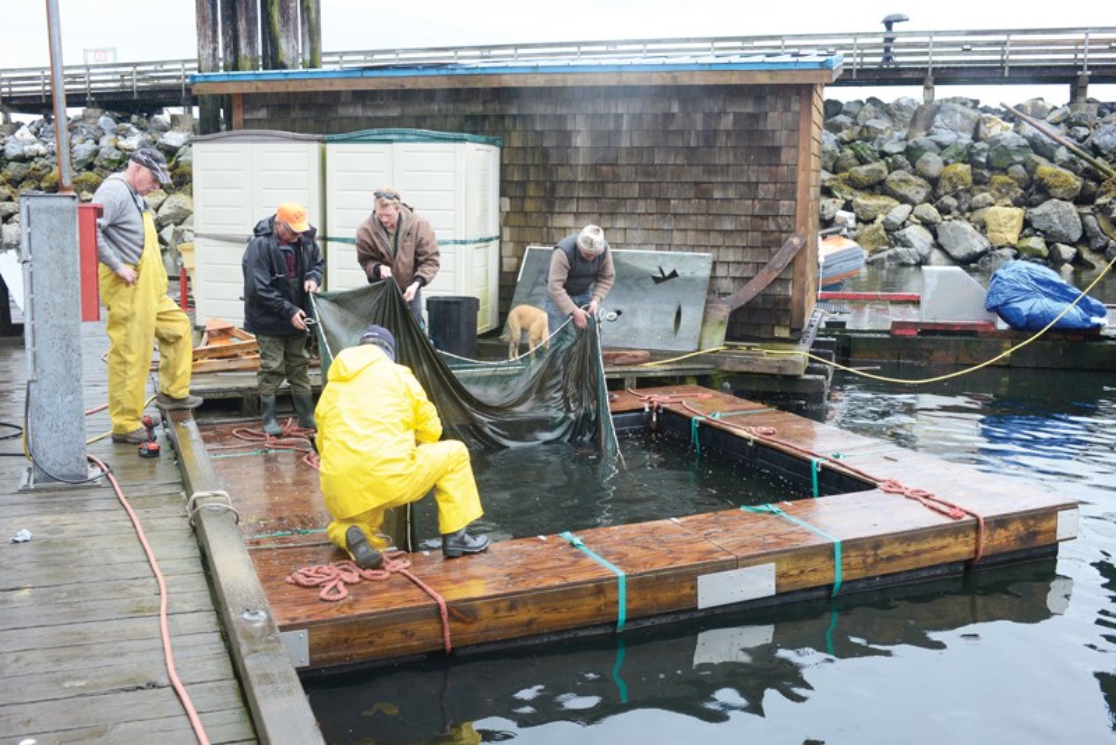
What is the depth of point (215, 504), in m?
5.207
